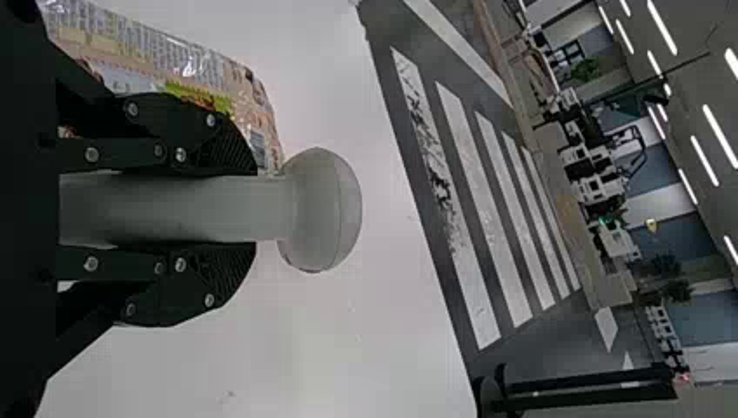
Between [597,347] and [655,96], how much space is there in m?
3.597

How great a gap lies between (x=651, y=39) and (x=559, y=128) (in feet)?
14.381

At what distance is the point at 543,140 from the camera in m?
6.343

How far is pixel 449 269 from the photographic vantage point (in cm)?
237.4

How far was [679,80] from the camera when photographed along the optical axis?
7689 mm

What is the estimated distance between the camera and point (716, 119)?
21.399ft

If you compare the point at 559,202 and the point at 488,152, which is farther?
the point at 559,202

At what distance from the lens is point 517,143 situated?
558.5cm

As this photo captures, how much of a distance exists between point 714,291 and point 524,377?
12.858m

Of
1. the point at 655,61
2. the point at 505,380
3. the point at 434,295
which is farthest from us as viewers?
the point at 655,61

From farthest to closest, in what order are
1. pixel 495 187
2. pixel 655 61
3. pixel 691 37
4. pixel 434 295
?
pixel 655 61 → pixel 691 37 → pixel 495 187 → pixel 434 295

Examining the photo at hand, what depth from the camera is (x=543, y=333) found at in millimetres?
3429

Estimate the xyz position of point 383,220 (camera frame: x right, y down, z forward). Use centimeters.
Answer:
(1.3, 1.8, 53.5)

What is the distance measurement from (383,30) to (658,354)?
1311.1cm

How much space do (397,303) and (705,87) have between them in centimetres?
828.9

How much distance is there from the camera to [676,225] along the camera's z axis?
12289mm

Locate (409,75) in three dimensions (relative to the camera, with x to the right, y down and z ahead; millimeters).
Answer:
(280, -1056, 3028)

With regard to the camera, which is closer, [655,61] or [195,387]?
[195,387]

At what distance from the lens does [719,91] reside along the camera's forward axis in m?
5.788

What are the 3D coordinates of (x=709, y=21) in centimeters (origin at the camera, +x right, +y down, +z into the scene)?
(455.4, -253.0, 512.7)

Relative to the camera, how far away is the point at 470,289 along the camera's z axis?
98.94 inches

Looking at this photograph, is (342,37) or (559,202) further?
(559,202)

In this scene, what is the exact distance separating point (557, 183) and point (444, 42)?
3797mm
